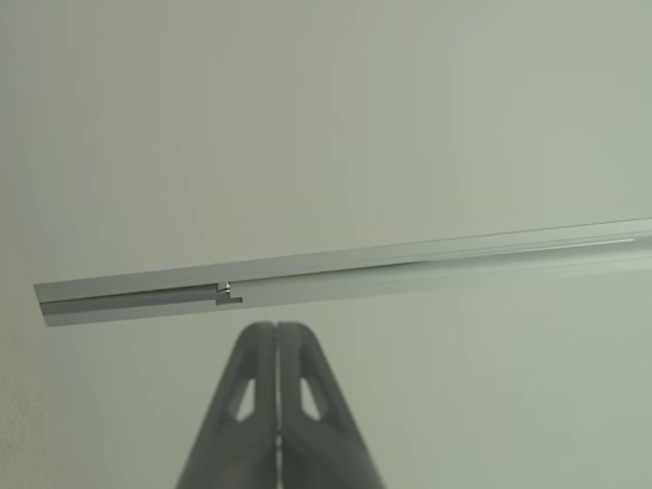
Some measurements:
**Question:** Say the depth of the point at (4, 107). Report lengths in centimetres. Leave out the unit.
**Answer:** 63.1

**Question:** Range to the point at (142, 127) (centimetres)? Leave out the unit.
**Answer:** 66.8

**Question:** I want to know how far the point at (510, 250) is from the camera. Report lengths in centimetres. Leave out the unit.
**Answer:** 82.6

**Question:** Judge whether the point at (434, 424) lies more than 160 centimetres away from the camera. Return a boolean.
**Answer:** false

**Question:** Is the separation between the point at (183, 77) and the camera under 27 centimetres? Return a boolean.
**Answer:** false

